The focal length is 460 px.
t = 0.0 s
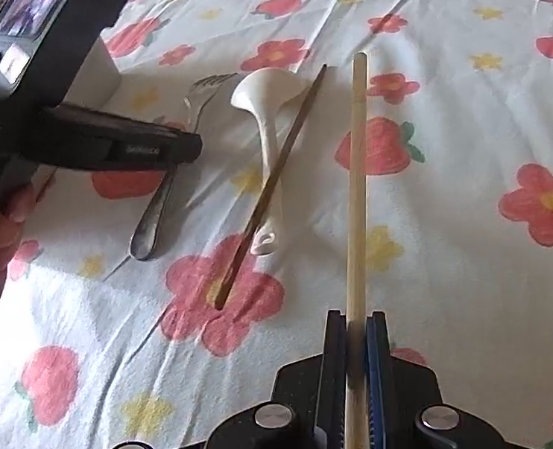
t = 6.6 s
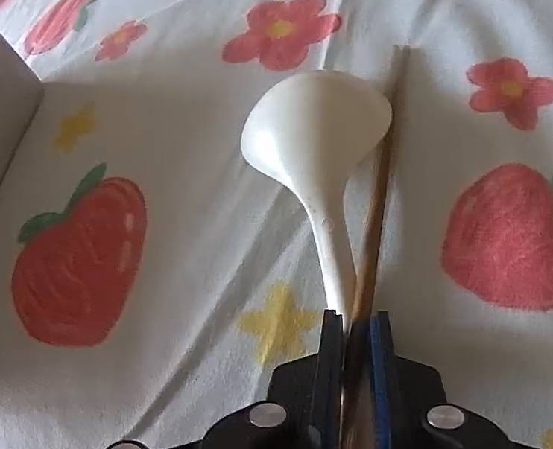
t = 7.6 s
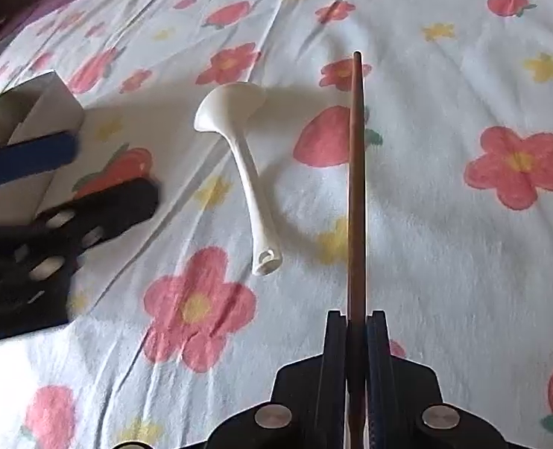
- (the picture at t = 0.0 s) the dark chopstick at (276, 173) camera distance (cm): 27.3
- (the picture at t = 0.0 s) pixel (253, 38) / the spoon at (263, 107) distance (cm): 13.8
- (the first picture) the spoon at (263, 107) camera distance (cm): 29.1
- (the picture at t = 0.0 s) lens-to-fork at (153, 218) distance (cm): 28.3
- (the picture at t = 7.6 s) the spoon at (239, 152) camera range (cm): 27.9
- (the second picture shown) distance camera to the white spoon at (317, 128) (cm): 14.2
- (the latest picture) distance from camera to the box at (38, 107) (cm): 35.3
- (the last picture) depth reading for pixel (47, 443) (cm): 22.0
